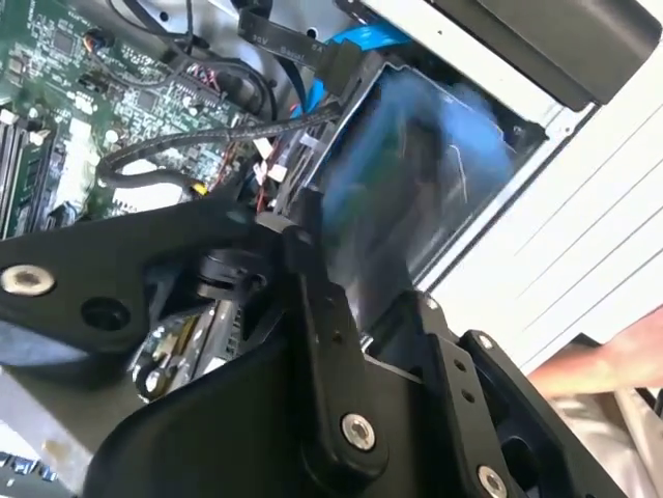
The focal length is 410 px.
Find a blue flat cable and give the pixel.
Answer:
[363,36]

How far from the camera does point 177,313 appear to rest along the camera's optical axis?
0.099 meters

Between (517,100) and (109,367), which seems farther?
(517,100)

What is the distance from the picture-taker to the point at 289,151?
0.820 ft

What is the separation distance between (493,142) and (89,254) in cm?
15.4

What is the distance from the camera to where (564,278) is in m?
0.387

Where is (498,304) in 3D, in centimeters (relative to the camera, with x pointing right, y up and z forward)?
(16.7, -5.7, 40.5)

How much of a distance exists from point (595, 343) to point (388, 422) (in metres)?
0.607

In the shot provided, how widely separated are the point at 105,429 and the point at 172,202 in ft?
0.958

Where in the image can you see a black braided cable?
[191, 137]

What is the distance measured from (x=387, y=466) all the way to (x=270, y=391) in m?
0.024

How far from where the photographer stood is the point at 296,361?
0.079 metres

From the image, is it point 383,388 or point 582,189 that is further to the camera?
point 582,189

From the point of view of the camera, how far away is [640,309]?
51.0 centimetres

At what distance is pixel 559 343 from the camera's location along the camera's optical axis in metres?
0.434

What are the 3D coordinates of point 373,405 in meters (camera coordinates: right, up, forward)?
(0.008, -0.028, 0.072)

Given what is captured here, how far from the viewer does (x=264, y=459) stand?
0.062 metres

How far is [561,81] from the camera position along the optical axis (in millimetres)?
145

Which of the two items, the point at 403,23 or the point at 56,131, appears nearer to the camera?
the point at 403,23
